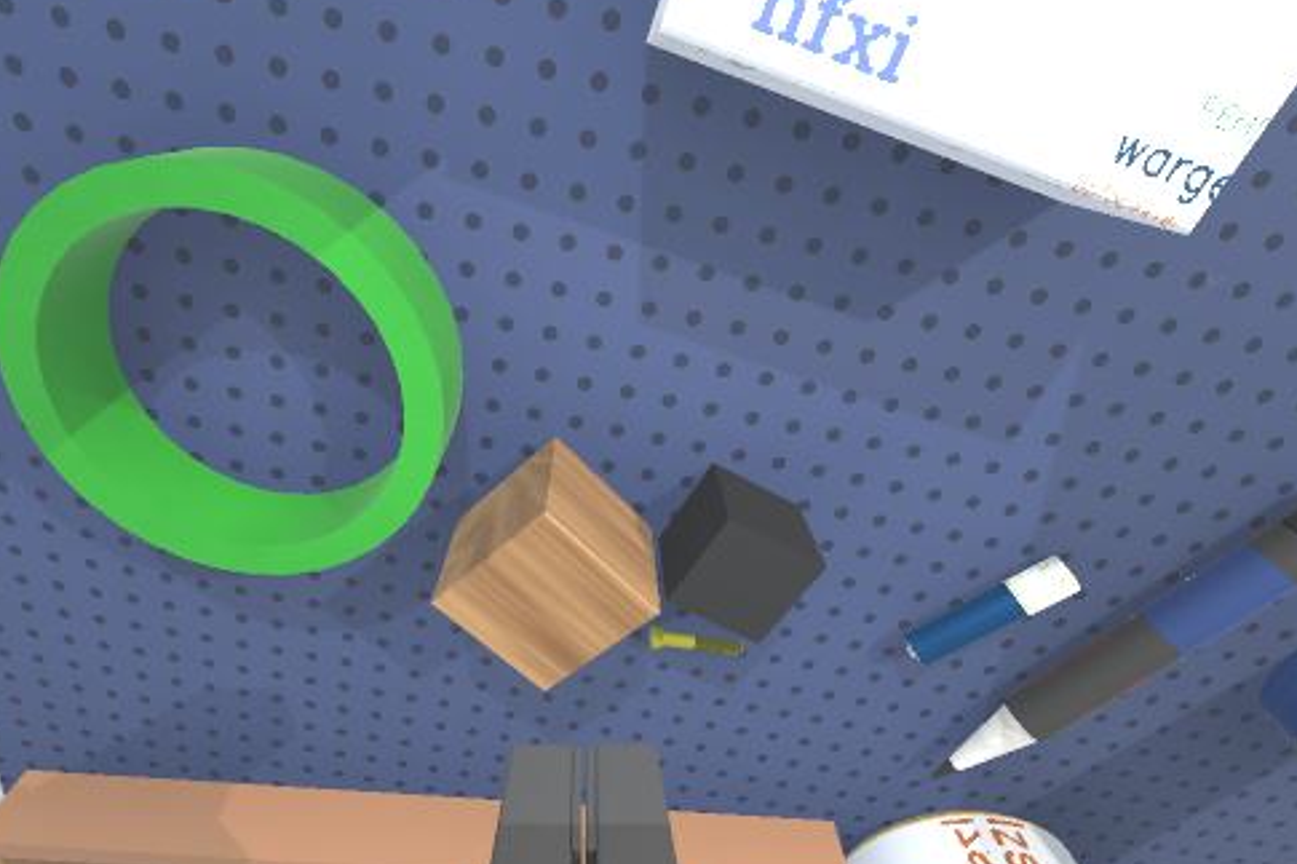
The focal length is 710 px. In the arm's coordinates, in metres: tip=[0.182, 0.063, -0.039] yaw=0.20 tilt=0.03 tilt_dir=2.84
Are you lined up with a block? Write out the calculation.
Block: at (549, 568)
Going straight down, the gripper lands at: (589, 587)
Gap right in the picture ≈ -0.008 m
Gap up in the picture ≈ 0.005 m
Picture right, in the arm's axes = (cos(yaw), sin(yaw)) = (cos(0.20), sin(0.20)) = (0.980, 0.199)
Picture up, in the arm's axes = (-sin(yaw), cos(yaw)) = (-0.199, 0.980)
Move = gap right × picture right + gap up × picture up = -0.008 × (0.980, 0.199) + 0.005 × (-0.199, 0.980) = (-0.009, 0.003) m
Target = tip + move = (0.182, 0.063) + (-0.009, 0.003) = (0.173, 0.066) m
Distance to move = √((-0.009)² + 0.003²) = 0.009 m
Lined up (within 0.02 m)? 0.009 < 0.02, so yes
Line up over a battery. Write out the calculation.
Battery: at (990, 611)
Going straight down, the gripper lands at: (589, 587)
Gap right in the picture ≈ 0.108 m
Gap up in the picture ≈ -0.027 m
Picture right, in the arm's axes = (cos(yaw), sin(yaw)) = (cos(0.20), sin(0.20)) = (0.980, 0.199)
Picture up, in the arm's axes = (-sin(yaw), cos(yaw)) = (-0.199, 0.980)
Move = gap right × picture right + gap up × picture up = 0.108 × (0.980, 0.199) + (-0.027) × (-0.199, 0.980) = (0.111, -0.005) m
Target = tip + move = (0.182, 0.063) + (0.111, -0.005) = (0.293, 0.058) m
Distance to move = √(0.111² + (-0.005)²) = 0.111 m
Already lined up (within 0.02 m)? 0.111 ≥ 0.02, so no
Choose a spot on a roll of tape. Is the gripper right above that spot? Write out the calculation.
Roll of tape: at (116, 429)
Going straight down, the gripper lands at: (589, 587)
Gap right in the picture ≈ -0.112 m
Gap up in the picture ≈ 0.025 m
Picture right, in the arm's axes = (cos(yaw), sin(yaw)) = (cos(0.20), sin(0.20)) = (0.980, 0.199)
Picture up, in the arm's axes = (-sin(yaw), cos(yaw)) = (-0.199, 0.980)
Move = gap right × picture right + gap up × picture up = -0.112 × (0.980, 0.199) + 0.025 × (-0.199, 0.980) = (-0.115, 0.002) m
Target = tip + move = (0.182, 0.063) + (-0.115, 0.002) = (0.067, 0.065) m
Distance to move = √((-0.115)² + 0.002²) = 0.115 m
Lined up (within 0.02 m)? 0.115 ≥ 0.02, so no
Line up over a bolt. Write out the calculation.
Bolt: at (693, 643)
Going straight down, the gripper lands at: (589, 587)
Gap right in the picture ≈ 0.030 m
Gap up in the picture ≈ -0.044 m
Picture right, in the arm's axes = (cos(yaw), sin(yaw)) = (cos(0.20), sin(0.20)) = (0.980, 0.199)
Picture up, in the arm's axes = (-sin(yaw), cos(yaw)) = (-0.199, 0.980)
Move = gap right × picture right + gap up × picture up = 0.030 × (0.980, 0.199) + (-0.044) × (-0.199, 0.980) = (0.038, -0.037) m
Target = tip + move = (0.182, 0.063) + (0.038, -0.037) = (0.220, 0.026) m
Distance to move = √(0.038² + (-0.037)²) = 0.053 m
Already lined up (within 0.02 m)? 0.053 ≥ 0.02, so no
